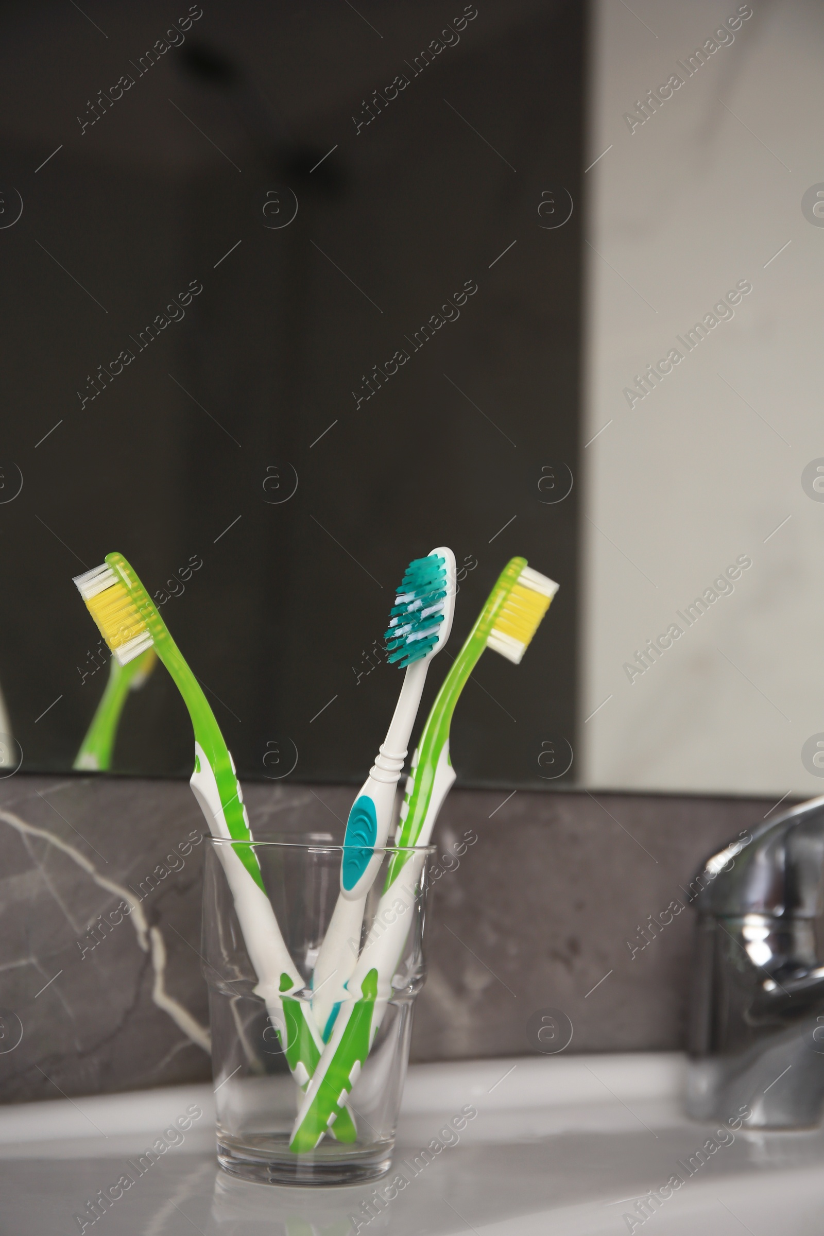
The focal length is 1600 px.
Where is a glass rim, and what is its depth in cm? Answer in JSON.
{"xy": [326, 845], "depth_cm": 49.4}
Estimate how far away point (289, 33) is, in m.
0.591
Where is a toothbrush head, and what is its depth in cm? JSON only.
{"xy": [423, 610], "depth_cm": 48.3}
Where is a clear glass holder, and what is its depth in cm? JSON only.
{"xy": [267, 1030], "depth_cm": 45.9}
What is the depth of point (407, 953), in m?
0.470
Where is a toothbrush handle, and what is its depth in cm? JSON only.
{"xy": [361, 853], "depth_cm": 45.6}
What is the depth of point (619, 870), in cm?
63.3
